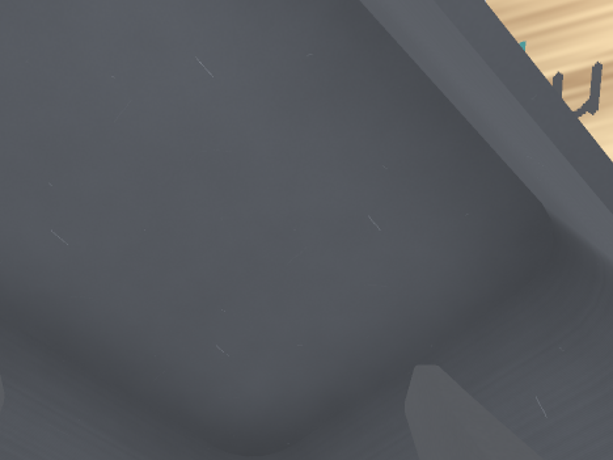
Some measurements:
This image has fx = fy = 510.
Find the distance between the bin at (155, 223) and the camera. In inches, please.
Approximately 6.5 in.
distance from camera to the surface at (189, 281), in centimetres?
It's 17.8 cm away.
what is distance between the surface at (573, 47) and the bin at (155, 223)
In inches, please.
Looks like 5.3 in.
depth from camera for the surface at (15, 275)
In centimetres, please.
Around 16.7 cm.
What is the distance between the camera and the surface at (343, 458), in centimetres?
Depth: 20.4 cm.
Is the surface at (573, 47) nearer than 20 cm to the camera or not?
Yes
